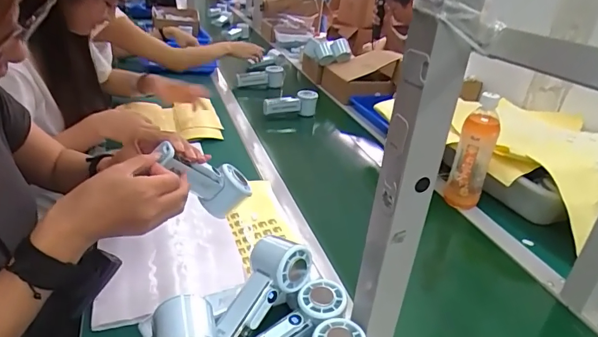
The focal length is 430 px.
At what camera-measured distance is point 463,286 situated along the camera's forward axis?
1009mm

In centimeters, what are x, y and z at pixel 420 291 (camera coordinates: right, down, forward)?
(30.6, 30.9, 107.5)

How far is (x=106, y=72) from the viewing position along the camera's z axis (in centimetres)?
117.2

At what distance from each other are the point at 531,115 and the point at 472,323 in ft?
1.80

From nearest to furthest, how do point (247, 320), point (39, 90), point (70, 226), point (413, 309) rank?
1. point (70, 226)
2. point (247, 320)
3. point (39, 90)
4. point (413, 309)

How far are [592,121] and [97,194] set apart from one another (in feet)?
3.46

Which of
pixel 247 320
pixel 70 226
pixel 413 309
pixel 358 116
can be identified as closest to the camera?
pixel 70 226

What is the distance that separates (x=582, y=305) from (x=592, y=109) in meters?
0.57

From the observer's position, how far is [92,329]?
509mm

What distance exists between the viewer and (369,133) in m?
1.42

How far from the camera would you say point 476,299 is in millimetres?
1005

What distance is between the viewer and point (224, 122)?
3.654ft

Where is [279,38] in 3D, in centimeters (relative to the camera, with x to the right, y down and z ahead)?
(-9.0, -61.5, 202.6)

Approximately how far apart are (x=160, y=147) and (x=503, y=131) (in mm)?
946

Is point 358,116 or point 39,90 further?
point 358,116

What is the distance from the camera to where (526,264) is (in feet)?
2.34

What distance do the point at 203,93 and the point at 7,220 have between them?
63.5 cm

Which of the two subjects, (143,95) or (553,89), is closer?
(553,89)

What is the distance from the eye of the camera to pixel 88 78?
94.8 cm

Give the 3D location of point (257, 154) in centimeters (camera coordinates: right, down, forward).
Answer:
(-10.6, -3.6, 108.8)

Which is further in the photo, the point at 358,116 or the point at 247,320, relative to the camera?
the point at 358,116

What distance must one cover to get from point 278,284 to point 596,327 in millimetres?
456

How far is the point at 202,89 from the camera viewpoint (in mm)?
1083
